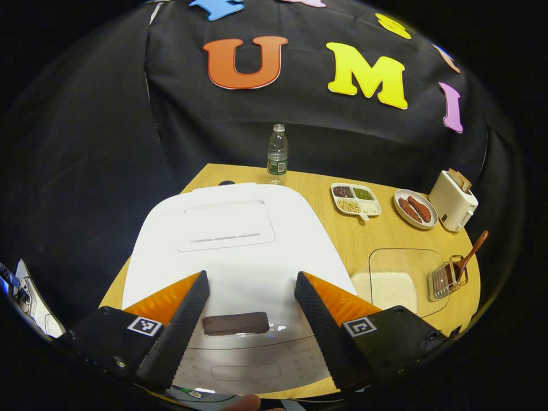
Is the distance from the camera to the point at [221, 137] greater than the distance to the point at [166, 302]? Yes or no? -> yes
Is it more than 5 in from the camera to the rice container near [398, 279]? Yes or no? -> yes
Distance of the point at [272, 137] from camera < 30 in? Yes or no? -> yes
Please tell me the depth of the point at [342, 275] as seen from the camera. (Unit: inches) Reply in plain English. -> Roughly 6.0 in from the viewpoint.
